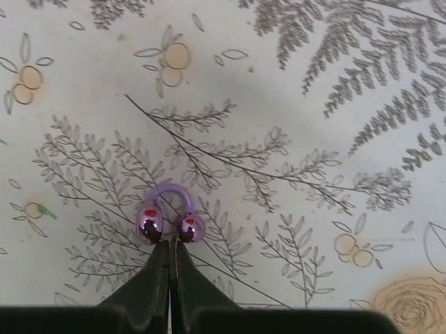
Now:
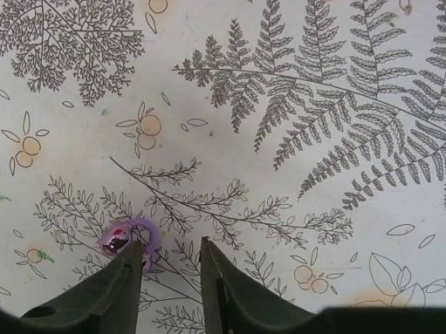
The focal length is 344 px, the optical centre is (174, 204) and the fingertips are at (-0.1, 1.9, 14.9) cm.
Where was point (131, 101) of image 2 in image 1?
[155, 24]
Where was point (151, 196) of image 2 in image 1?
[173, 145]
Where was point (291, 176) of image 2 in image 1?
[344, 127]
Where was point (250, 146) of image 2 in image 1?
[297, 88]
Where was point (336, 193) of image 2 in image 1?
[396, 149]
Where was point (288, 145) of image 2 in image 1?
[344, 87]
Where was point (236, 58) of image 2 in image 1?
out of view
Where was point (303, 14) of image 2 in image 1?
out of view
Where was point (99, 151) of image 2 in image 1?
[114, 87]
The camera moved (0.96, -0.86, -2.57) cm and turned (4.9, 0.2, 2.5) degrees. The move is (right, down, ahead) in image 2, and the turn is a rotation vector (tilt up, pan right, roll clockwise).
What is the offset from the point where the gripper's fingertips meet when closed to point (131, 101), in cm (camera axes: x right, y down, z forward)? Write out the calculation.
In image 1: (155, 24)
Lens distortion: small
Corrected for the turn = (155, 24) rotated by (-4.9, -0.2, -2.5) degrees = (148, 61)
Disparity in y = 61 - 101 = -40 px
Pixels from centre = 61 - 204 = -143 px
Depth = (focal length × move down - pixels from centre × move ahead) / disparity = (344 × (-0.86) - (-143) × (-2.57)) / (-40) = (-295.84 - 367.51) / (-40) = -663.35 / (-40) = 16.6 cm
Right of the camera = (x - centre x) × depth / focal length = (131 - 174) × 16.6 / 344 = -2.1 cm
Down from the camera = (y - centre y) × depth / focal length = (101 - 204) × 16.6 / 344 = -5.0 cm
From the fingertips = (right, down, depth) - fingertips = (-2.1, -5.0, 16.6) - (-0.1, 1.9, 14.9) = (-2.0, -6.9, 1.7) cm
Between the fingers? no
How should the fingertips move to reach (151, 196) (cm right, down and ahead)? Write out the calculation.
In image 1: (173, 145)
Lens distortion: small
Corrected for the turn = (173, 145) rotated by (-4.9, -0.2, -2.5) degrees = (170, 175)
Disparity in y = 175 - 196 = -21 px
Pixels from centre = 175 - 204 = -29 px
Depth = (focal length × move down - pixels from centre × move ahead) / disparity = (344 × (-0.86) - (-29) × (-2.57)) / (-21) = (-295.84 - 74.53) / (-21) = -370.37 / (-21) = 17.6 cm
Right of the camera = (x - centre x) × depth / focal length = (151 - 174) × 17.6 / 344 = -1.2 cm
Down from the camera = (y - centre y) × depth / focal length = (196 - 204) × 17.6 / 344 = -0.4 cm
From the fingertips = (right, down, depth) - fingertips = (-1.2, -0.4, 17.6) - (-0.1, 1.9, 14.9) = (-1.1, -2.3, 2.7) cm
Between the fingers? no
